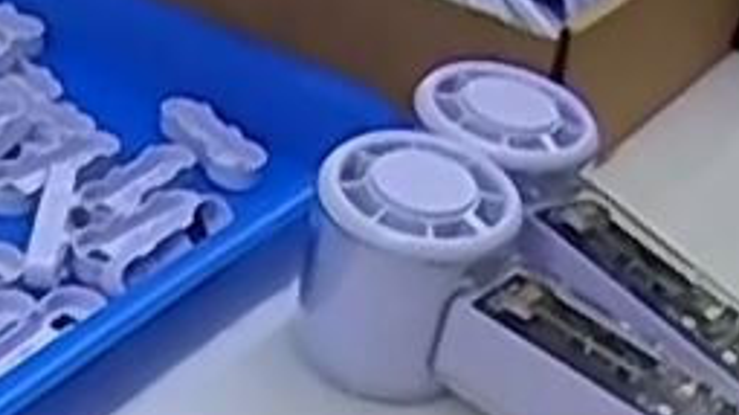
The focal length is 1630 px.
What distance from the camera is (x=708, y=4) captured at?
2.268 feet

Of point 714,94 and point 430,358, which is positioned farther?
point 714,94

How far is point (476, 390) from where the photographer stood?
45.4 cm

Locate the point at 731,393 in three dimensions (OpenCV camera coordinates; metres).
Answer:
(0.095, 0.049, 0.430)

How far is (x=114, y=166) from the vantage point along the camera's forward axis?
0.53 metres

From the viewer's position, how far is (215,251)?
0.46 m

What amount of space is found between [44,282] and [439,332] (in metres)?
0.12

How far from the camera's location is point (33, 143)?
1.755ft

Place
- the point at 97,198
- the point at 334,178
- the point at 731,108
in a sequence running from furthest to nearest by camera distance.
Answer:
the point at 731,108
the point at 97,198
the point at 334,178

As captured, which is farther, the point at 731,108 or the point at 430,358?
the point at 731,108

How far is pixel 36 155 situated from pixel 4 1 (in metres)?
0.11

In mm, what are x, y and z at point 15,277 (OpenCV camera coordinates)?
(-103, 20, 475)

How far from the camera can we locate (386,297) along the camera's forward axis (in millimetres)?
462

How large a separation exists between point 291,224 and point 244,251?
16mm

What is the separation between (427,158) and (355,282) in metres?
0.04

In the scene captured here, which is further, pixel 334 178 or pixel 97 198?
pixel 97 198

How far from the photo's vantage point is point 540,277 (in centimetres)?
45.8

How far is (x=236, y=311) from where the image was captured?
46.3cm

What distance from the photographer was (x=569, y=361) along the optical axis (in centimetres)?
43.3

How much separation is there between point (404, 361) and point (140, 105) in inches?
6.60

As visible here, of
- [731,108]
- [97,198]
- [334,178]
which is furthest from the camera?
[731,108]

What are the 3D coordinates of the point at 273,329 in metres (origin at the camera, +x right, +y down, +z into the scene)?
(-0.028, 0.036, 0.477)

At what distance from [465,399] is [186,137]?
159mm
